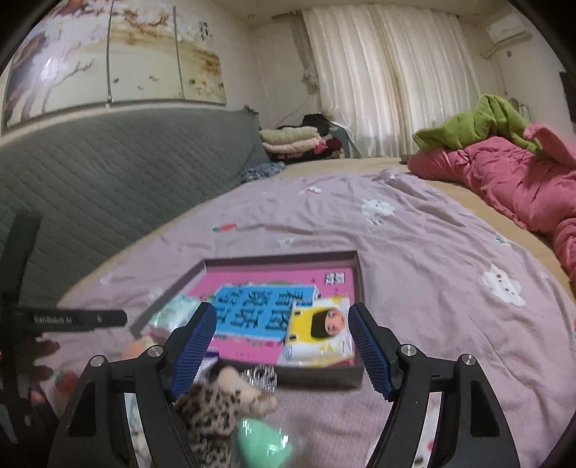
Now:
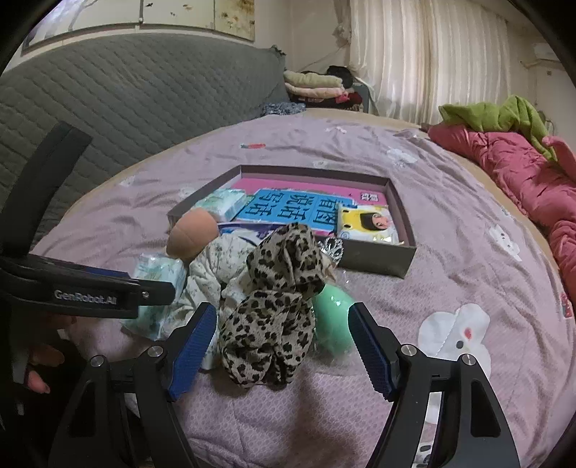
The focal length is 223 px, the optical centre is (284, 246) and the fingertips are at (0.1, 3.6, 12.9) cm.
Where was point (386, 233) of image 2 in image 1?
[336, 341]
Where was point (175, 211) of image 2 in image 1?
[134, 327]
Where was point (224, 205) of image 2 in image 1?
[176, 318]
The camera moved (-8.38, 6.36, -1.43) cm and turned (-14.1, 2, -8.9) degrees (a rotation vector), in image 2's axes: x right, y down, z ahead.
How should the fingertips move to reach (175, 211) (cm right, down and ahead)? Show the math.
In image 1: (134, 327)
Lens distortion: too large to triangulate
Depth by eye ≈ 28.3 cm
Right of the camera ≈ -15.2 cm
Down from the camera ≈ -4.9 cm
From the fingertips = (right, down, depth) - fingertips = (-15.2, -4.9, 28.3) - (0.1, 3.6, 12.9) = (-15.3, -8.5, 15.4) cm
If I closed now, would that point be between the fingertips? no
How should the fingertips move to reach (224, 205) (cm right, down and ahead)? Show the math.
In image 1: (176, 318)
Lens distortion: too large to triangulate
Depth by eye ≈ 28.6 cm
Right of the camera ≈ -7.9 cm
Down from the camera ≈ -5.5 cm
From the fingertips = (right, down, depth) - fingertips = (-7.9, -5.5, 28.6) - (0.1, 3.6, 12.9) = (-8.0, -9.1, 15.7) cm
If I closed now, would that point be between the fingertips? no
